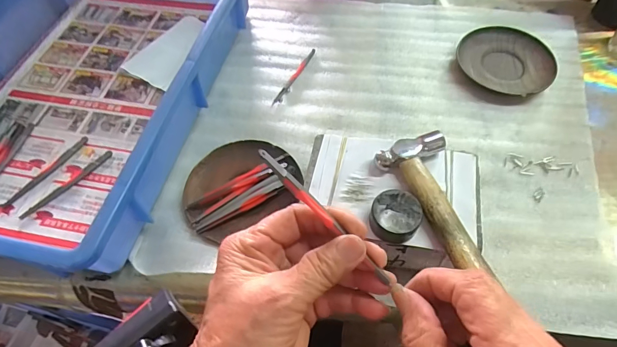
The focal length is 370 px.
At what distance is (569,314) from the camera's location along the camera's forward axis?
0.314 meters

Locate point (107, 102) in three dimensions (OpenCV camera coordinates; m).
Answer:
(-0.240, -0.085, 0.446)

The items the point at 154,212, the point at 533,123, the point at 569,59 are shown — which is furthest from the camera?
the point at 569,59

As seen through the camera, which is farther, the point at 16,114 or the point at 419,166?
the point at 16,114

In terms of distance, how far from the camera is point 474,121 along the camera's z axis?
42.4 centimetres

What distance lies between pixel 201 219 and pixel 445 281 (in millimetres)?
231

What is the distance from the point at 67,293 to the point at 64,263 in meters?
0.103

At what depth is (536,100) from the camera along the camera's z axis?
43.8 centimetres

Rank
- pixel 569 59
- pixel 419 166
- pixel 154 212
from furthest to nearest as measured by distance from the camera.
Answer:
pixel 569 59, pixel 154 212, pixel 419 166

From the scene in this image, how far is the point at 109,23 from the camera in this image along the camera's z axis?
20.76 inches

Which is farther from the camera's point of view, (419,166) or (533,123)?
(533,123)

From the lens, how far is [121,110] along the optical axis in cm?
43.9

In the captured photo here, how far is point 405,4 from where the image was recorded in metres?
0.540

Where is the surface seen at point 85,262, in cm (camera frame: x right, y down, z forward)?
(-16.0, 6.4, 26.7)

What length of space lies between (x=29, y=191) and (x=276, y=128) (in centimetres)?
26.0

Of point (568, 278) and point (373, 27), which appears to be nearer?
point (568, 278)

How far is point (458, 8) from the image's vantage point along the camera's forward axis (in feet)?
1.759

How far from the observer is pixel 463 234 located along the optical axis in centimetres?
27.8

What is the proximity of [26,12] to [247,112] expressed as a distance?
1.039ft

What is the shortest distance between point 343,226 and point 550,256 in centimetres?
24.3

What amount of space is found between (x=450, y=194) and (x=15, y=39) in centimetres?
53.8

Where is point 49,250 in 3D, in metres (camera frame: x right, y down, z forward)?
(-0.184, 0.055, 0.266)

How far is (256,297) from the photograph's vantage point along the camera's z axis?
182mm
